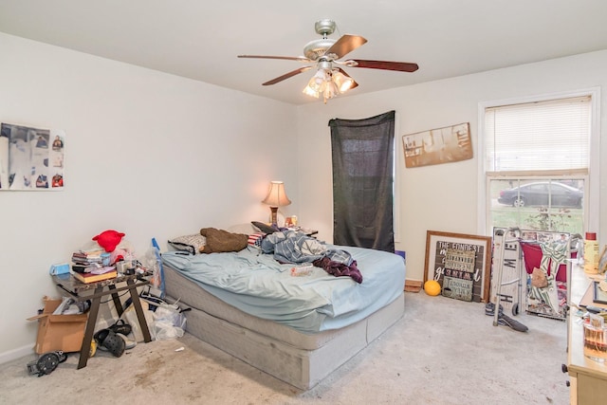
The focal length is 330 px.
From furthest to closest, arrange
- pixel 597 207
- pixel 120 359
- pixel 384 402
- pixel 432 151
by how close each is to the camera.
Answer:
pixel 432 151 > pixel 597 207 > pixel 120 359 > pixel 384 402

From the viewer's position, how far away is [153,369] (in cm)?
242

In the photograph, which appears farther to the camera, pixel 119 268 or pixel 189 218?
pixel 189 218

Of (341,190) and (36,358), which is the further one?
(341,190)

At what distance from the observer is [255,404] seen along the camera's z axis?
2.03 meters

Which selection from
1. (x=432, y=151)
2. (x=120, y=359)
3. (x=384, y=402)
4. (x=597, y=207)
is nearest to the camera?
(x=384, y=402)

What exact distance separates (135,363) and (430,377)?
215cm

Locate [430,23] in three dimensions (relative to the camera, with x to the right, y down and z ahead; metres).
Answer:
(0.93, -1.32, 2.44)

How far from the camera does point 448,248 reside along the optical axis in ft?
12.9

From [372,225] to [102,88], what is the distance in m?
3.39

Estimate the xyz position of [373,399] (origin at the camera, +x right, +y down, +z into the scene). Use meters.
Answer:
(0.43, 1.23, 2.06)

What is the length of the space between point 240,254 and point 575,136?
11.6 ft

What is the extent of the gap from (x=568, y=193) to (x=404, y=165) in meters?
1.69

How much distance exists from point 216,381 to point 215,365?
208mm

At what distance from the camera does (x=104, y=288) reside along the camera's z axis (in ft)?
9.11

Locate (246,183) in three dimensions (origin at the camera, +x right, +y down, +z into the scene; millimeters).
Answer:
(-757, -250, 4383)

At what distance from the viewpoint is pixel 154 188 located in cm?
343

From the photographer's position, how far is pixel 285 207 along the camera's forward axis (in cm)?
506

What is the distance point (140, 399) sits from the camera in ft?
6.86

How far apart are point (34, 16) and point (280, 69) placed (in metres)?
1.95

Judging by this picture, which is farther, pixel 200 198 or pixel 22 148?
pixel 200 198

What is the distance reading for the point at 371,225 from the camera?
4477 mm

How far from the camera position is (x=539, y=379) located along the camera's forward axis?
2.23m
